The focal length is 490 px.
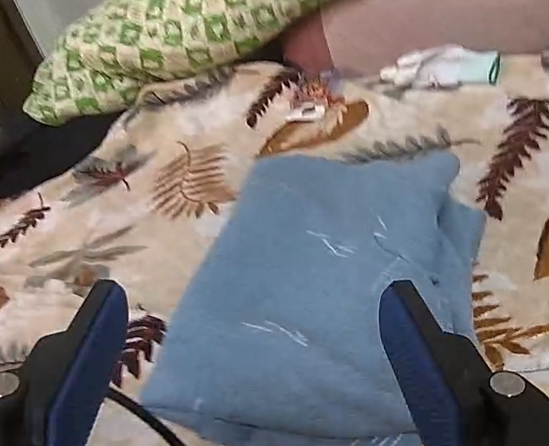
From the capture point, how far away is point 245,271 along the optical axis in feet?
1.311

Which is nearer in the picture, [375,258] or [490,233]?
[375,258]

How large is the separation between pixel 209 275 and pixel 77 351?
1.009 ft

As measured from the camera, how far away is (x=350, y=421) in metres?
0.303

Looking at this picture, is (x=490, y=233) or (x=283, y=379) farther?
(x=490, y=233)

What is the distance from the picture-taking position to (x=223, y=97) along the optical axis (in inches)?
30.29

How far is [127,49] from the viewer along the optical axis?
0.736m

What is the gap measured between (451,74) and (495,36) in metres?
0.098

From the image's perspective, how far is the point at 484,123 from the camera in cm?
54.2

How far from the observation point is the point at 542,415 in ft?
0.253

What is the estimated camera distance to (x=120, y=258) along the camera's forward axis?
0.568m

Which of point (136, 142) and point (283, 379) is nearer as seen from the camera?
point (283, 379)

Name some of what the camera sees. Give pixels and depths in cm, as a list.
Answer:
- garment [312,305]: 36.9 cm

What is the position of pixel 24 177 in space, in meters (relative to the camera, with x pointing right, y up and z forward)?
(-0.437, 0.070, 0.774)

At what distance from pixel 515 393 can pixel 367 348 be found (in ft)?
0.800

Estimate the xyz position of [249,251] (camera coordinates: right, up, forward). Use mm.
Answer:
(-21, -24, 418)

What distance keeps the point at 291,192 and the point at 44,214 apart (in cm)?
43.9

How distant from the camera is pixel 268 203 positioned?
0.467m
